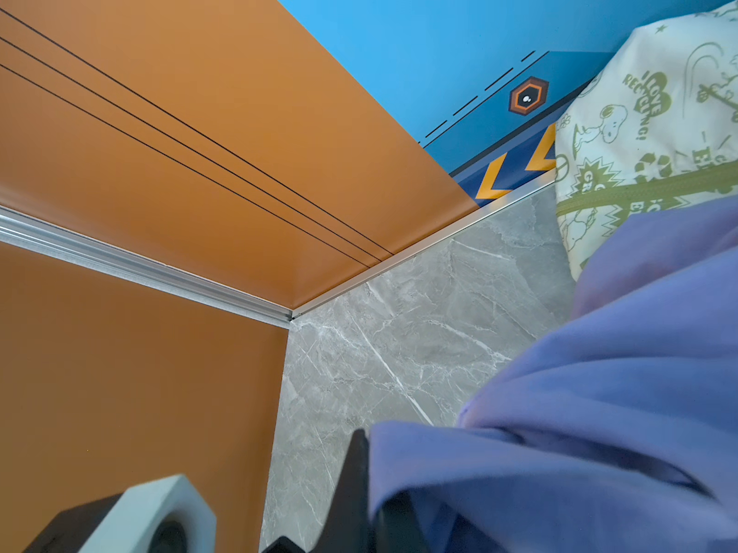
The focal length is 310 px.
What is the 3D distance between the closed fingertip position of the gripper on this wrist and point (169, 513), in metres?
0.066

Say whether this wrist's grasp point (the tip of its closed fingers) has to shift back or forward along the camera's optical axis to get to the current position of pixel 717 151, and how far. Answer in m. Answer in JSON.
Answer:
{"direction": "forward", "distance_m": 0.146}

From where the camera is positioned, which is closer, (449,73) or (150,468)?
(449,73)

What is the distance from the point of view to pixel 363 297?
2.137 ft

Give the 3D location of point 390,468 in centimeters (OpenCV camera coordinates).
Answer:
(0.5, 4.3, 7.6)

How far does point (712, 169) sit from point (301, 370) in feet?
2.339

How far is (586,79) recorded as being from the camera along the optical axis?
1.163 ft

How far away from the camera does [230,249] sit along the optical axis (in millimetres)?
651

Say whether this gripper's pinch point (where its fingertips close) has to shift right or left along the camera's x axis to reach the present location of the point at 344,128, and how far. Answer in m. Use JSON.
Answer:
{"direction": "left", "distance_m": 0.033}

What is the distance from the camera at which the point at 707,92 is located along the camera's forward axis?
239 millimetres

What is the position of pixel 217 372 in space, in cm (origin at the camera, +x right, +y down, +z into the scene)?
(-35.7, 21.1, 73.9)

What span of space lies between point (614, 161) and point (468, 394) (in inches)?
11.92

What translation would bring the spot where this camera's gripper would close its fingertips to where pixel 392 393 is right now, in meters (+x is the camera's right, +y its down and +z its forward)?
(0.039, 0.131, 0.418)

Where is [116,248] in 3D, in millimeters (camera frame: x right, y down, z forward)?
(-527, -55, 649)

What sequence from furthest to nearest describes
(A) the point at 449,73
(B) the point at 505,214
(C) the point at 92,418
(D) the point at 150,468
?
(D) the point at 150,468
(C) the point at 92,418
(B) the point at 505,214
(A) the point at 449,73

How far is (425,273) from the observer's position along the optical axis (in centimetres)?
54.6

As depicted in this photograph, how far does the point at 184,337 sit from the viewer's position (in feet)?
2.340

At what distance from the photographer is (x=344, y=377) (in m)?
0.612

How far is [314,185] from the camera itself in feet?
1.642

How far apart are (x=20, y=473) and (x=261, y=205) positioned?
543 millimetres

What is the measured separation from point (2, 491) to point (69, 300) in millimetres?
286

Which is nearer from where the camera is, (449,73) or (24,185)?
(449,73)

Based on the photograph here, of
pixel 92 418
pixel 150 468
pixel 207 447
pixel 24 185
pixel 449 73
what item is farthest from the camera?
pixel 207 447

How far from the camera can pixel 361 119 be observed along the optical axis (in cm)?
40.1

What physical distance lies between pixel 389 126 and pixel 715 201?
32.5cm

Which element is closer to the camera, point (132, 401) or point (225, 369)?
point (132, 401)

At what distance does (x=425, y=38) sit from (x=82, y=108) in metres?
0.432
